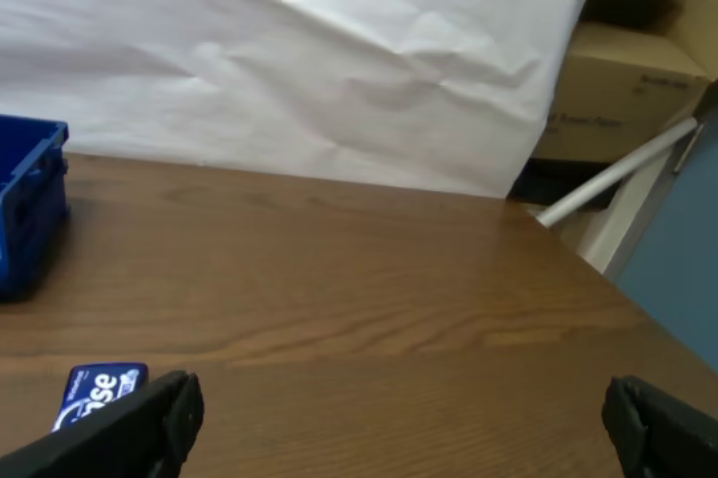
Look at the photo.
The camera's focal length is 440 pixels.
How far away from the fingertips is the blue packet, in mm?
234 millimeters
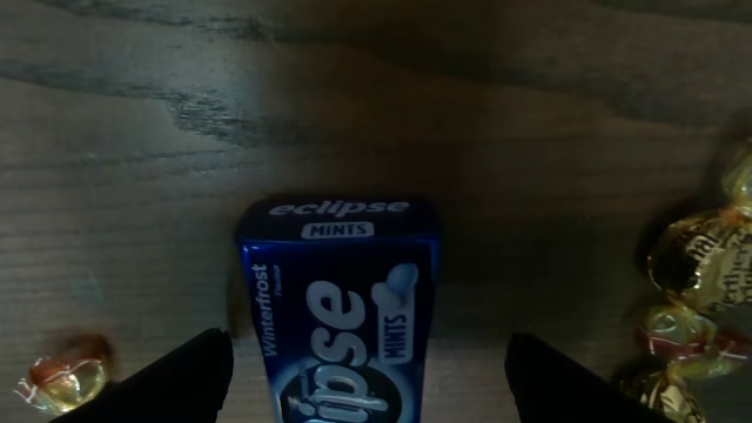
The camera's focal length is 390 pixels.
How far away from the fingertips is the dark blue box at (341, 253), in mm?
38 millimeters
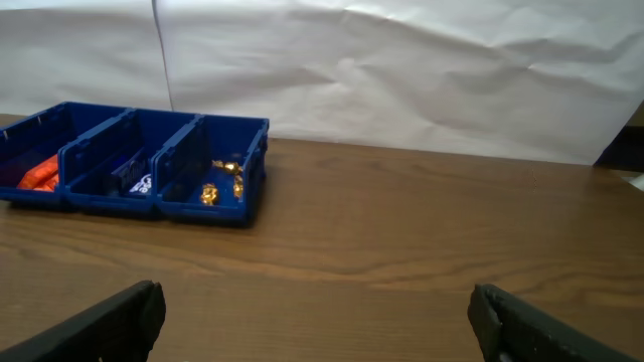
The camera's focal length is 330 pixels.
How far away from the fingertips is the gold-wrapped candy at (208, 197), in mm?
346 millimeters
